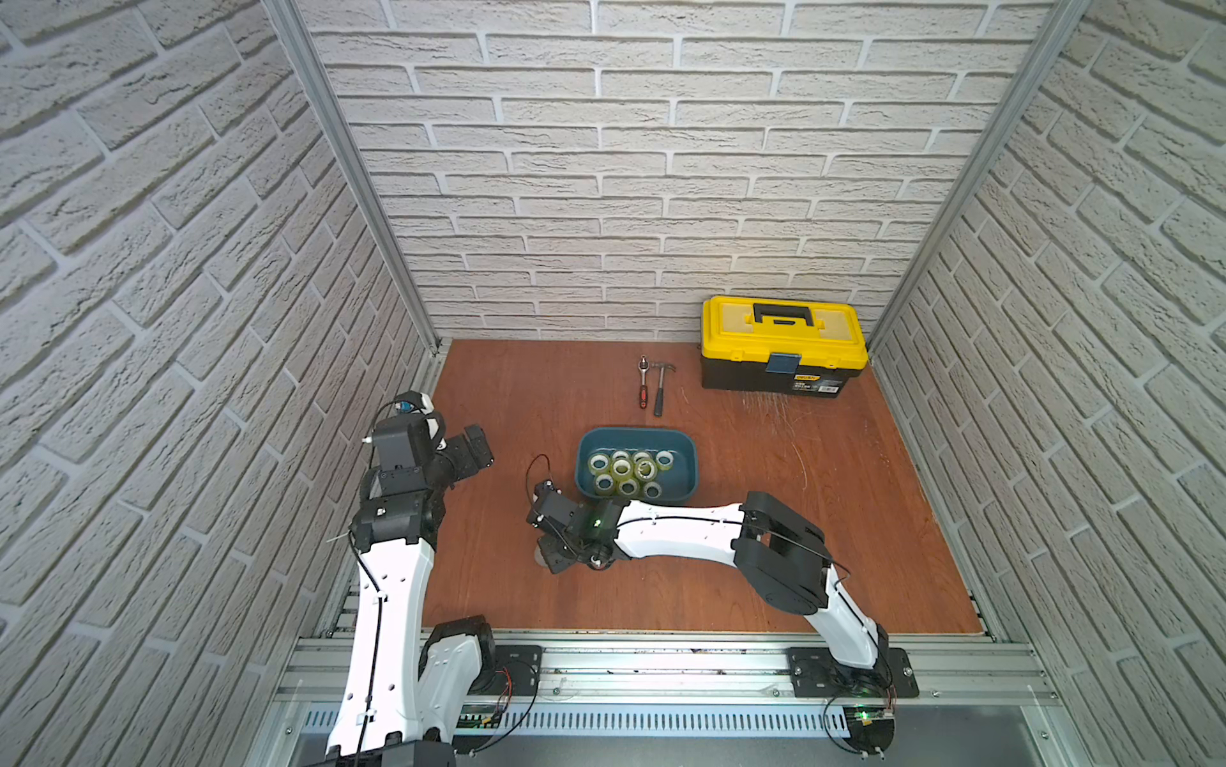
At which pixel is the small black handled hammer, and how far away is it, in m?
(663, 366), 1.173 m
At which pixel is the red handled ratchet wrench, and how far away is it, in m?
(643, 363), 1.167 m
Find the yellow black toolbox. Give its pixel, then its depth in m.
(809, 348), 1.004 m
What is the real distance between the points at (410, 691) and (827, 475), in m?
0.850
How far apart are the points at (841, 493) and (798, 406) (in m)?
0.229
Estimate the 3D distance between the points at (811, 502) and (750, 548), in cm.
52.0
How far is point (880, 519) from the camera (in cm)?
93.1
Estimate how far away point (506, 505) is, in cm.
94.1
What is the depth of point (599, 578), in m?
0.855
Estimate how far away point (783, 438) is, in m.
1.051
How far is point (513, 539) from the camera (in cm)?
90.1
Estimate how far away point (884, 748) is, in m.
0.702
